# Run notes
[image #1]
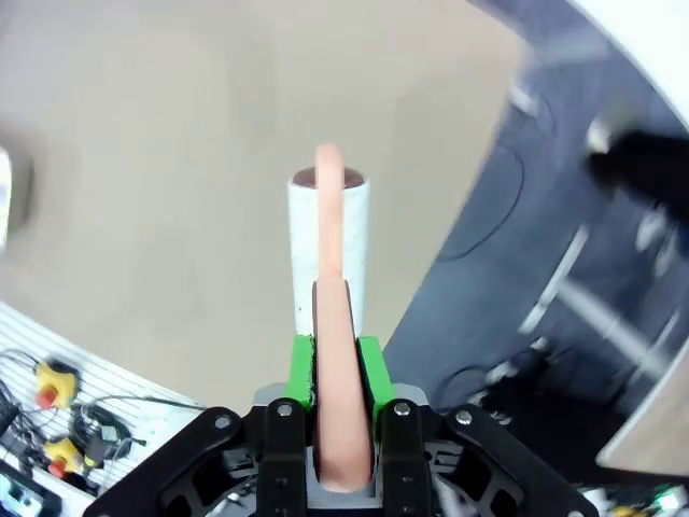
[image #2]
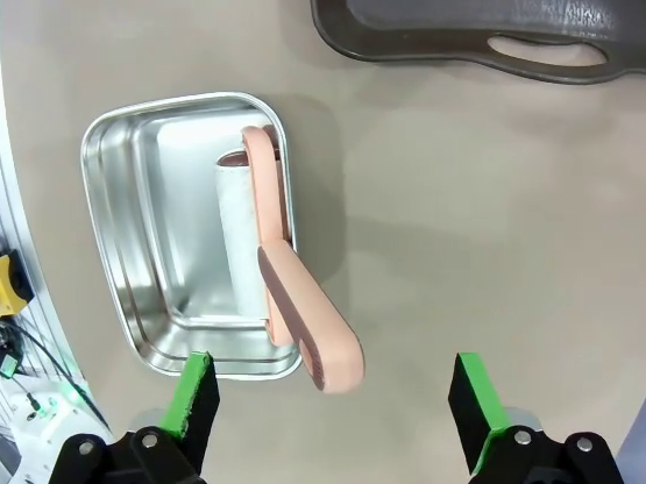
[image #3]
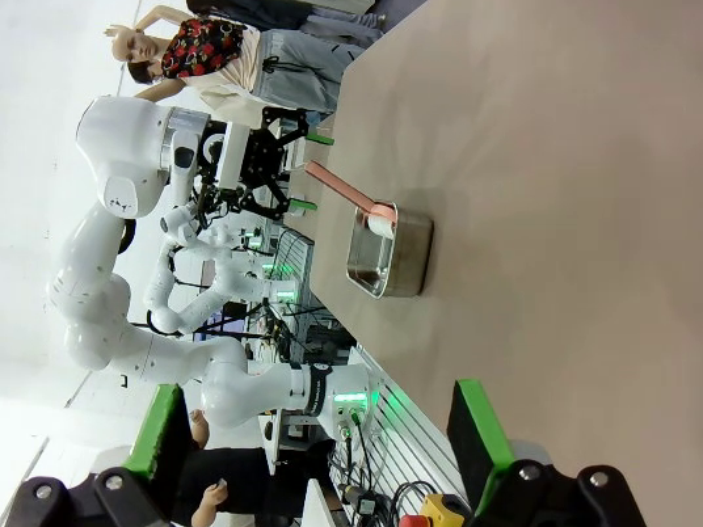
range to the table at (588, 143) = 35 centimeters.
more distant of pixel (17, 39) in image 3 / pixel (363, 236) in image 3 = Pixel (17, 39) in image 3.
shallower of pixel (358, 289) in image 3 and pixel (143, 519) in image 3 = Pixel (143, 519) in image 3.
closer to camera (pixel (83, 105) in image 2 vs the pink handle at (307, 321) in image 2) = The pink handle at (307, 321) in image 2.
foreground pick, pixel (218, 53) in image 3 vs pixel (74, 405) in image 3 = Pixel (218, 53) in image 3.
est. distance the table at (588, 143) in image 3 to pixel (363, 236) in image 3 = 44 centimeters.
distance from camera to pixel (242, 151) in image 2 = 25 centimeters.
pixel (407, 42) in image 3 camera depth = 77 centimeters.
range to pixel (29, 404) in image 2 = 58 centimeters.
